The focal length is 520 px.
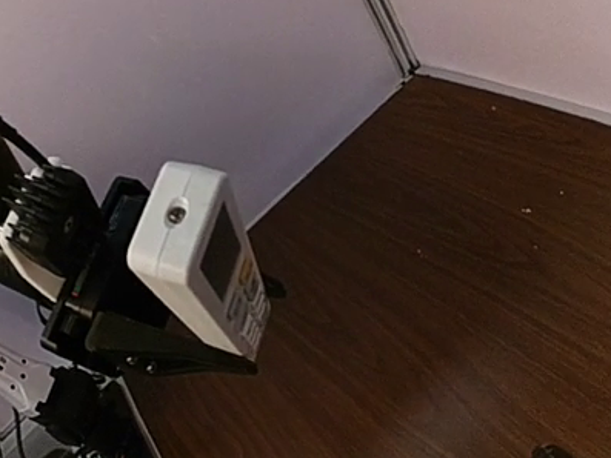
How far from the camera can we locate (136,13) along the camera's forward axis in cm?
65.4

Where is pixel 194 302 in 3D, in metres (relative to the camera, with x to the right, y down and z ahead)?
(-0.033, 0.022, 0.153)

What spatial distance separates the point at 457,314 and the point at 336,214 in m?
0.259

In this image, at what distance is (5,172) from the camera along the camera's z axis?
25.0 cm

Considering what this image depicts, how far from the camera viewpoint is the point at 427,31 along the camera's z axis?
0.823 m

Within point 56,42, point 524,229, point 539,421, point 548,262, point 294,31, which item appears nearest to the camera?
point 539,421

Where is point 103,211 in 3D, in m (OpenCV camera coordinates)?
(-0.104, -0.009, 0.257)

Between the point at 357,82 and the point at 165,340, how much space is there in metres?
0.749

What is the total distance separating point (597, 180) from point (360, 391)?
372 mm

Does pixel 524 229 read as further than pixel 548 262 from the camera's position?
Yes

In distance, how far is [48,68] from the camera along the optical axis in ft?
2.023

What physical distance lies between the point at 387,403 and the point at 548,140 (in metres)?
0.399

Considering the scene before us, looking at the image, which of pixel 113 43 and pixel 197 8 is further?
pixel 197 8

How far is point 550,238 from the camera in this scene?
21.47 inches

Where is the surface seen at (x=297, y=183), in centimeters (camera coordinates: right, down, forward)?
(-1.2, -7.3, 84.0)

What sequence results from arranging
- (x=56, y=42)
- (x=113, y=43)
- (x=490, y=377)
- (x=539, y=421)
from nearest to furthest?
(x=539, y=421) → (x=490, y=377) → (x=56, y=42) → (x=113, y=43)

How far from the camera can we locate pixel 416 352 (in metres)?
0.539

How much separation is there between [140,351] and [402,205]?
513 millimetres

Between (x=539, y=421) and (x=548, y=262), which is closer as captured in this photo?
(x=539, y=421)

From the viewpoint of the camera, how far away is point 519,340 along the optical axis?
488mm

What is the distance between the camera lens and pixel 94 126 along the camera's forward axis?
2.236 ft

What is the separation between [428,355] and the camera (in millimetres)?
530

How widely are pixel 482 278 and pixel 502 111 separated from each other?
29.1 cm
